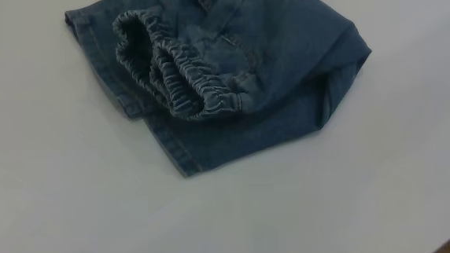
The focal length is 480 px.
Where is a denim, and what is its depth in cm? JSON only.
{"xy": [228, 79], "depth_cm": 50.6}
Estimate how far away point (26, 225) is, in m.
0.475
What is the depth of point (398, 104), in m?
0.572
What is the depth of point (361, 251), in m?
0.480
